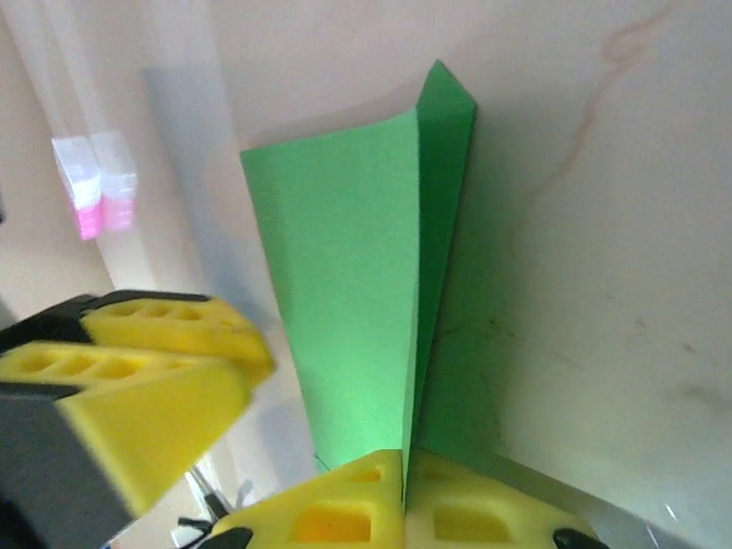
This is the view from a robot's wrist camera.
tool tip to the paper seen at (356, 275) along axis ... 2.6 cm
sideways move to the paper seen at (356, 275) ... 1.0 cm to the left
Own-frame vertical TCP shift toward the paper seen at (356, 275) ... Up
